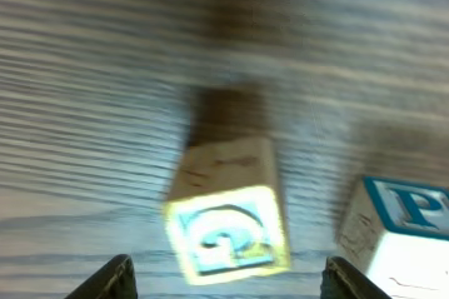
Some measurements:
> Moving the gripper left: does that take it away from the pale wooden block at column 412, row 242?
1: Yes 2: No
1: Yes
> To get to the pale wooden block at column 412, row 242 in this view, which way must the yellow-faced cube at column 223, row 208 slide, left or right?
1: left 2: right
2: right
